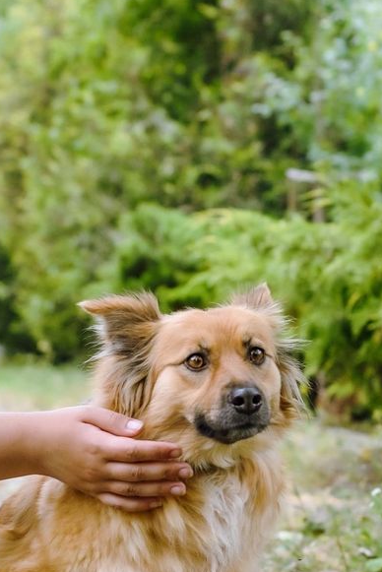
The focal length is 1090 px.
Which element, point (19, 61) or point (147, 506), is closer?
point (147, 506)

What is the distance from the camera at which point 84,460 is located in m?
2.63

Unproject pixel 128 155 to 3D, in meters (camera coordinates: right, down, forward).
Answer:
(-0.83, -1.73, 14.58)

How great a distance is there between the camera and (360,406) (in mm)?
8497

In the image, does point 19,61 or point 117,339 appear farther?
point 19,61

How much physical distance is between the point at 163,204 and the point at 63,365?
4374 mm

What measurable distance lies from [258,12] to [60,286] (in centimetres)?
501

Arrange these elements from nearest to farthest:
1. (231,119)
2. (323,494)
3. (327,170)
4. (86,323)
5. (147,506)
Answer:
1. (147,506)
2. (323,494)
3. (327,170)
4. (231,119)
5. (86,323)

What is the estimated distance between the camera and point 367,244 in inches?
244

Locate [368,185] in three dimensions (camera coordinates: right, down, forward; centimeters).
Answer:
(118, -66, 727)

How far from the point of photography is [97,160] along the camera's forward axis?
15.2 m

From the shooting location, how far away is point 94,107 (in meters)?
15.7

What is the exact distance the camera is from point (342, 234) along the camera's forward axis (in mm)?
6563

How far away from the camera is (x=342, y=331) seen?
6739mm

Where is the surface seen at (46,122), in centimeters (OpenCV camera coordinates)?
(-238, -270, 1829)

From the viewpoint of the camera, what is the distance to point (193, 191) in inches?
553

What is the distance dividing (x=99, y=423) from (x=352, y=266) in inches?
149

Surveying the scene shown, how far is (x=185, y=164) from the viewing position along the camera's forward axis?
1404 centimetres

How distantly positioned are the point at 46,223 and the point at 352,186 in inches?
406

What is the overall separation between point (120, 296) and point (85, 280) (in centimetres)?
1250

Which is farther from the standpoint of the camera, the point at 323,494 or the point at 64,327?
the point at 64,327

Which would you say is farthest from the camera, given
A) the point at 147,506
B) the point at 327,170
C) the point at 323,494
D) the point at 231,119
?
the point at 231,119

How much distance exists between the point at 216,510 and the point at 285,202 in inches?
414
